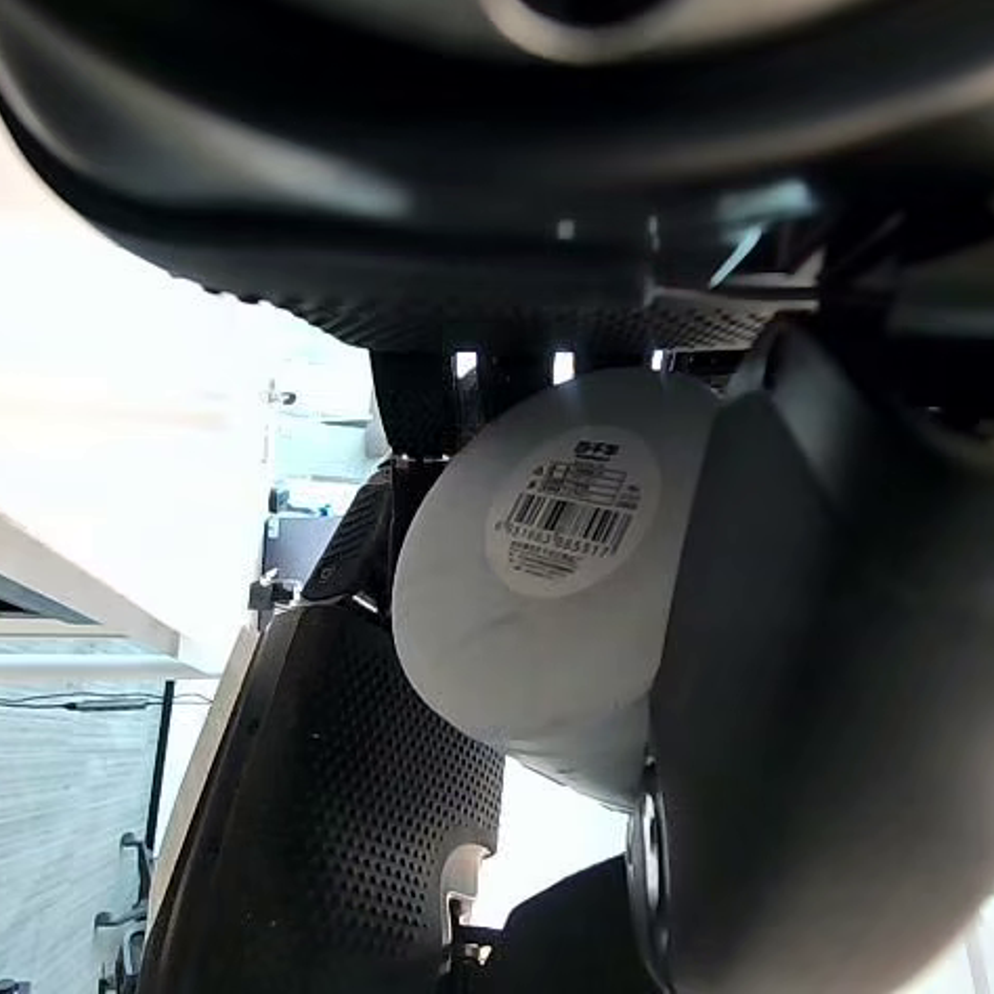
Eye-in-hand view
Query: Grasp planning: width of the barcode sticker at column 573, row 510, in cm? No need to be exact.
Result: 3 cm
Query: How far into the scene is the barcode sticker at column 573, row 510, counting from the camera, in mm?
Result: 87 mm
